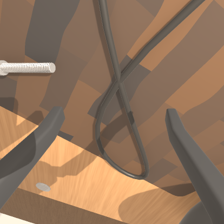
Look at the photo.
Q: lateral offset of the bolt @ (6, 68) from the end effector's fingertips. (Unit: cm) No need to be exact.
left by 9 cm
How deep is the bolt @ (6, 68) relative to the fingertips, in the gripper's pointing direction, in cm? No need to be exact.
4 cm
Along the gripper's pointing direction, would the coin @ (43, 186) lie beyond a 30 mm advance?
yes
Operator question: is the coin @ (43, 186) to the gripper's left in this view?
yes
